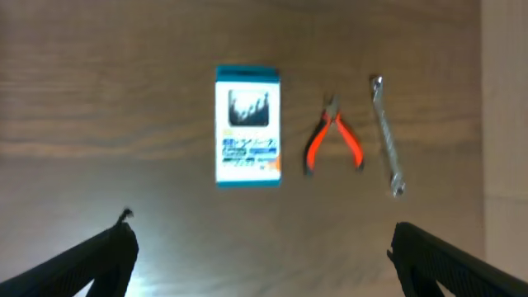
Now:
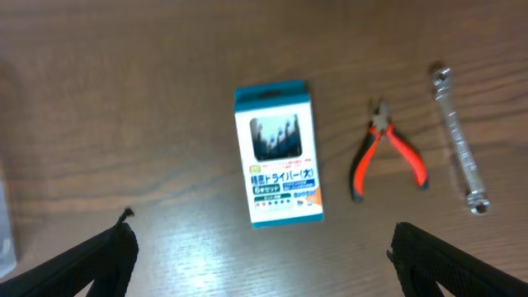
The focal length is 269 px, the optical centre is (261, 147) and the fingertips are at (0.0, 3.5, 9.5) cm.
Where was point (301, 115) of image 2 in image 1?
[271, 93]
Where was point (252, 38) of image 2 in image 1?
[237, 28]
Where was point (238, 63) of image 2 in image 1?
[222, 45]
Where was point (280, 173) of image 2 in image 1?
[248, 139]
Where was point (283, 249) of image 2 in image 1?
[242, 208]
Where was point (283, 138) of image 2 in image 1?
[253, 111]
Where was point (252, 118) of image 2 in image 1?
[230, 89]
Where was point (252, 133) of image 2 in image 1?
[228, 101]
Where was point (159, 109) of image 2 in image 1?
[144, 70]
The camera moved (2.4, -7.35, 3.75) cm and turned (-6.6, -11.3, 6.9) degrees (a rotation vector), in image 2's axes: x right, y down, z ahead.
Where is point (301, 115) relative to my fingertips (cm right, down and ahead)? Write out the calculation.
Same point in image 1: (271, 93)
Lens distortion: small
With the camera's turn undone = (271, 93) rotated by (6.6, 11.3, -6.9) degrees = (317, 54)
Shift in y = 54 - 115 = -61 px
Pixels from centre = 54 - 147 = -93 px
Depth = (focal length * move down - pixels from centre * move ahead) / shift = (269 * (-7.35) - (-93) * 3.75) / (-61) = (-1977.15 - (-348.75)) / (-61) = -1628.4 / (-61) = 26.7 cm
Right of the camera = (x - centre x) * depth / focal length = (301 - 261) * 26.7 / 269 = 4.0 cm
Down from the camera = (y - centre y) * depth / focal length = (115 - 147) * 26.7 / 269 = -3.2 cm
Offset = (right, down, depth) - fingertips = (4.0, -3.2, 26.7) - (0.0, 3.5, 9.5) = (4.0, -6.7, 17.2) cm
Between the fingers? no
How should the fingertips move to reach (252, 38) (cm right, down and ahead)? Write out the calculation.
Same point in image 1: (237, 28)
Lens distortion: small
With the camera's turn undone = (237, 28) rotated by (6.6, 11.3, -6.9) degrees = (273, -10)
Shift in y = -10 - 38 = -48 px
Pixels from centre = -10 - 147 = -157 px
Depth = (focal length * move down - pixels from centre * move ahead) / shift = (269 * (-7.35) - (-157) * 3.75) / (-48) = (-1977.15 - (-588.75)) / (-48) = -1388.4 / (-48) = 28.9 cm
Right of the camera = (x - centre x) * depth / focal length = (252 - 261) * 28.9 / 269 = -1.0 cm
Down from the camera = (y - centre y) * depth / focal length = (38 - 147) * 28.9 / 269 = -11.7 cm
Offset = (right, down, depth) - fingertips = (-1.0, -11.7, 28.9) - (0.0, 3.5, 9.5) = (-1.0, -15.2, 19.4) cm
Between the fingers? no
